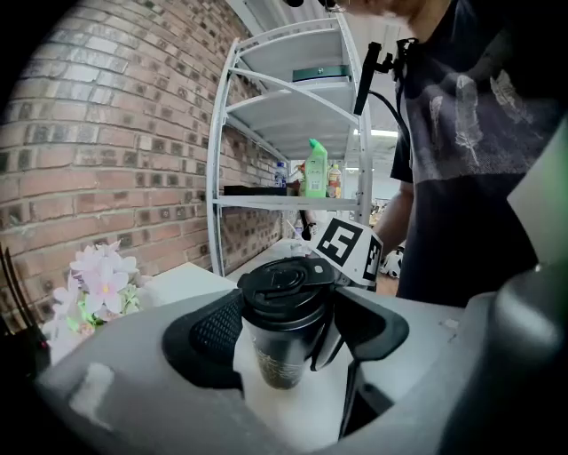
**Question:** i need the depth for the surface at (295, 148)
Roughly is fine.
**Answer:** Approximately 1003 millimeters.

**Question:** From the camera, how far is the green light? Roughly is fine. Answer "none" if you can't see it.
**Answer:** none

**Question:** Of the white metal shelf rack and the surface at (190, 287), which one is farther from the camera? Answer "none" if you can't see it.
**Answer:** Farther: the white metal shelf rack

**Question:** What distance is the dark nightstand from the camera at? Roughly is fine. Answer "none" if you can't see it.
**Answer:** none

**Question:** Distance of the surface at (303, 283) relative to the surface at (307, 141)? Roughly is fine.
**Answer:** I'd say 981 millimeters.

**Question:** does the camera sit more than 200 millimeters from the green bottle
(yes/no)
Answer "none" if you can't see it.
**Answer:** Yes

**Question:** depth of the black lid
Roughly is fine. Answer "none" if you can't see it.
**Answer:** It's roughly 100 millimeters from the lens.

